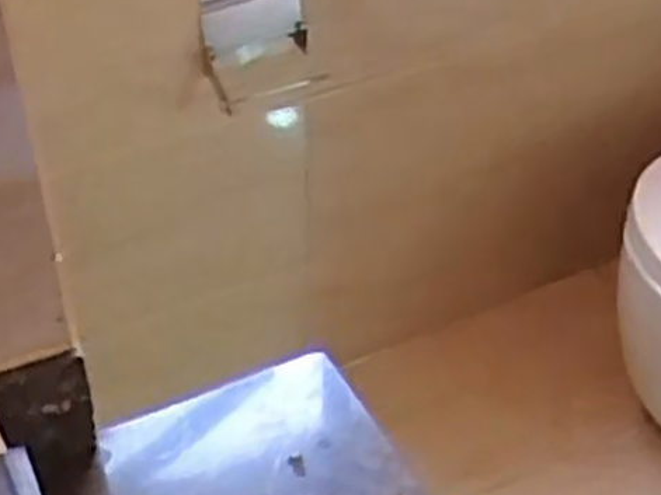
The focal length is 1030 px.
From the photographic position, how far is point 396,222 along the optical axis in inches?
58.42

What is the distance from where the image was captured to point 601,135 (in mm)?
1532

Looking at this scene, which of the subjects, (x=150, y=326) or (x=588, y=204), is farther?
(x=588, y=204)

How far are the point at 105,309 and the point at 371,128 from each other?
433 mm

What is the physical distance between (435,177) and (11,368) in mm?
878

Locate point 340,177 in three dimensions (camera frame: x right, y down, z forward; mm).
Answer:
(12, -94, 1376)

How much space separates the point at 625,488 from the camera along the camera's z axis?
1494 millimetres

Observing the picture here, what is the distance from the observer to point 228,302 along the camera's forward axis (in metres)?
1.447

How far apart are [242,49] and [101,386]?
0.577 m

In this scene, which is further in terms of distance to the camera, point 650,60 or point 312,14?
point 650,60

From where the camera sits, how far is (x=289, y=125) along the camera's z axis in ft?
4.090

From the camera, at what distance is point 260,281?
1.434 meters

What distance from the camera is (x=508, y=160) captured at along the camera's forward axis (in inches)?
59.09

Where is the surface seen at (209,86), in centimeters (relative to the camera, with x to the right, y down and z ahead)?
(-13.8, -18.4, 115.8)

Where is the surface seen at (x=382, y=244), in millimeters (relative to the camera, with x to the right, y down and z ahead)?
(73, -5, 1497)

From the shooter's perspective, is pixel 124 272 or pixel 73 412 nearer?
pixel 73 412

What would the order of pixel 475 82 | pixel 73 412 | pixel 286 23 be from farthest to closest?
pixel 475 82, pixel 286 23, pixel 73 412

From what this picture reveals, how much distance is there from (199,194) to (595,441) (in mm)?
699

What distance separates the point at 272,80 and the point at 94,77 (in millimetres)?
202

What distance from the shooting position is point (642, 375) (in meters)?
1.395

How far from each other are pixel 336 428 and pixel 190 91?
50.9 centimetres

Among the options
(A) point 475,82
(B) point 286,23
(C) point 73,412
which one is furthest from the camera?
(A) point 475,82

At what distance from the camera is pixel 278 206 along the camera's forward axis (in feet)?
4.440
